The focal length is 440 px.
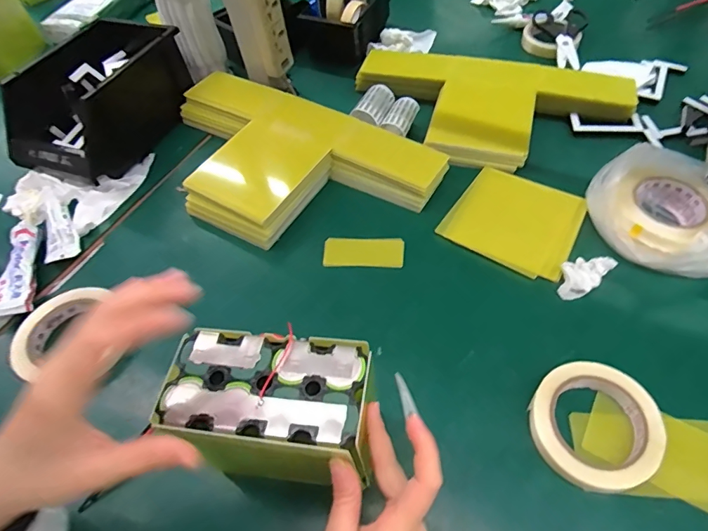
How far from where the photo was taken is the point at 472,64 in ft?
2.23

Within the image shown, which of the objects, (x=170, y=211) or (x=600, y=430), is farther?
(x=170, y=211)

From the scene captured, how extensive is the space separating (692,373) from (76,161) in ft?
2.55

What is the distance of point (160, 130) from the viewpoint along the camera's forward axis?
69.9 cm

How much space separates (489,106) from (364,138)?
196mm

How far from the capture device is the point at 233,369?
0.32 meters

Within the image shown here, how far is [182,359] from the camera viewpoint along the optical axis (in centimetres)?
33.0

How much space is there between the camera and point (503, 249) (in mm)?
528

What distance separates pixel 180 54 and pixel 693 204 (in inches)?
29.32

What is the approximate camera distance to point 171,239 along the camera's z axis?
59.0 centimetres

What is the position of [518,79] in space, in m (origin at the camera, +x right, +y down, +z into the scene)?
(0.246, -0.278, 0.644)

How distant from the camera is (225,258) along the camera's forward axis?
0.57 m

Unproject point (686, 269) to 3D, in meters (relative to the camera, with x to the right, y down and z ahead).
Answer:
(0.370, 0.004, 0.467)

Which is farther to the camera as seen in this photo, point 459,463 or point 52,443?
point 459,463

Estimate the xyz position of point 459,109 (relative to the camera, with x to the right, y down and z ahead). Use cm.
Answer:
(15.9, -23.3, 65.1)

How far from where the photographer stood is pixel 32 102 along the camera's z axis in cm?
64.8

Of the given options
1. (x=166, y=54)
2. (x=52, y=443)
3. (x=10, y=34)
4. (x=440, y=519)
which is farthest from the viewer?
(x=10, y=34)

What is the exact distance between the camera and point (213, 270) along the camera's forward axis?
568 millimetres

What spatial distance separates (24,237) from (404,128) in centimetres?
50.9

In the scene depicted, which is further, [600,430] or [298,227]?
[298,227]

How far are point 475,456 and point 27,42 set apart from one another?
1.03 metres

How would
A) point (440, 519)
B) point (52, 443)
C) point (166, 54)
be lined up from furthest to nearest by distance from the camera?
point (166, 54) > point (440, 519) > point (52, 443)

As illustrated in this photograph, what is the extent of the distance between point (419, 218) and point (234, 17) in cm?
41.5
